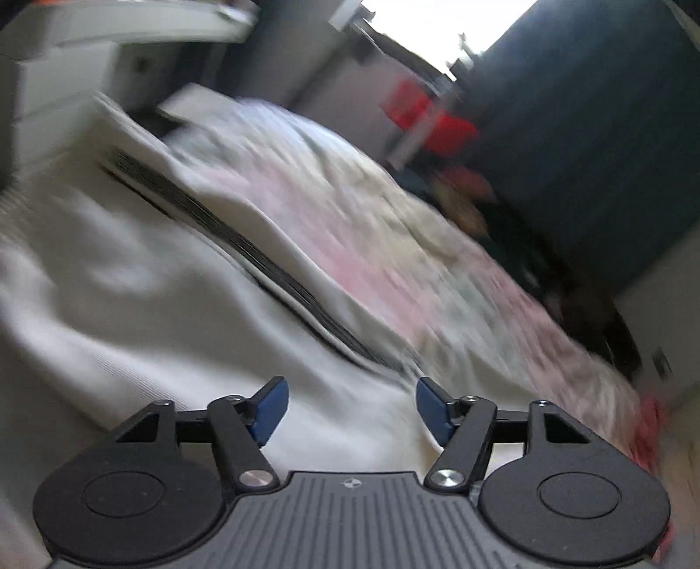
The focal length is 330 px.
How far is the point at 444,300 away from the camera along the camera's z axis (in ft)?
1.760

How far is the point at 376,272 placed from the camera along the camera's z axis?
0.463 metres

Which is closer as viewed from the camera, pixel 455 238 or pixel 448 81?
pixel 455 238

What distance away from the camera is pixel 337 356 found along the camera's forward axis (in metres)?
0.311

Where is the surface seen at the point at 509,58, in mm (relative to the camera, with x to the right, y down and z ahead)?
(768, -1204, 1143)

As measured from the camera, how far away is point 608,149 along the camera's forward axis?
4.029 ft

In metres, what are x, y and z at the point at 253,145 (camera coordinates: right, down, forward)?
(-0.152, -0.232, 0.432)

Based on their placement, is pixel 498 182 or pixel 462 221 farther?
pixel 498 182

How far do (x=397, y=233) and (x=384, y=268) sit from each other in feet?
0.339

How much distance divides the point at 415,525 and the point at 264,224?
26.8cm

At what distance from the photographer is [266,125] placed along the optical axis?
1.593 feet

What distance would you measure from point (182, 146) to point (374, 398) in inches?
16.81

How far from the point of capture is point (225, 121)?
0.459m

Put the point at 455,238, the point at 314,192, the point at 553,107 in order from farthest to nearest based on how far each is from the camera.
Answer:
the point at 553,107, the point at 455,238, the point at 314,192

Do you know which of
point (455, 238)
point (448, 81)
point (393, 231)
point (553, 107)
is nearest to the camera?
point (393, 231)

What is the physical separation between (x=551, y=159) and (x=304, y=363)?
5.778 ft

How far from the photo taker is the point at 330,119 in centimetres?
157.8

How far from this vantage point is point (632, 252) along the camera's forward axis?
1.484 metres

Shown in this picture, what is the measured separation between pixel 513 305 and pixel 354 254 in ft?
1.416

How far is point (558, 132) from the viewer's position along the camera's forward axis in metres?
1.289

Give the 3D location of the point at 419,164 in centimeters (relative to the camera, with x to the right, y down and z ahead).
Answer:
(32.0, -66.7, 147.3)

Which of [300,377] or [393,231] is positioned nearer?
[300,377]

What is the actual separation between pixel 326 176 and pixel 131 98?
64.04 inches
